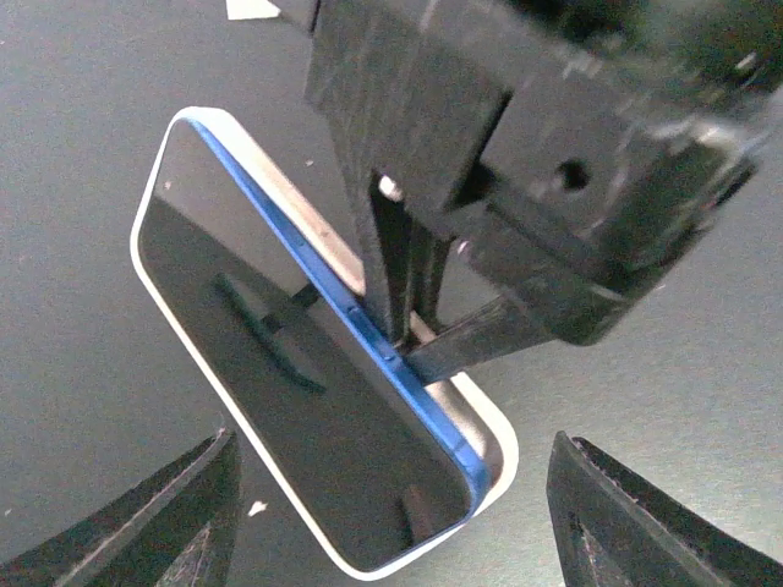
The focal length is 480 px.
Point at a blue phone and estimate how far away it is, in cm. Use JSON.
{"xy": [382, 476], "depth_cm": 13.5}
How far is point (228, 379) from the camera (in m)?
0.17
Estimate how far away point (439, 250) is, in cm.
12.8
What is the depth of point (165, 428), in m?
0.19
